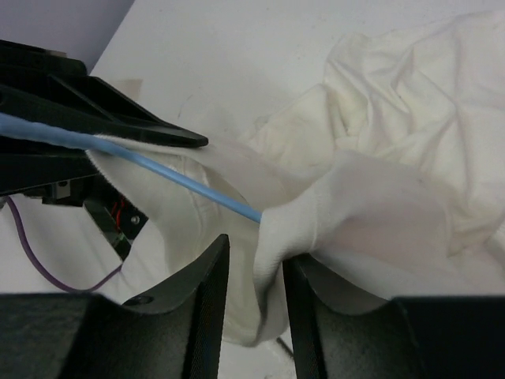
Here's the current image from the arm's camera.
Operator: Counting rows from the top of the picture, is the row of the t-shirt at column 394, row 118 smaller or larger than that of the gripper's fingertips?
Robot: Smaller
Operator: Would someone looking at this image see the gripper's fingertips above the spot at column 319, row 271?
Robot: Yes
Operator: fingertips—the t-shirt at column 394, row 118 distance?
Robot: Roughly 0.256 m
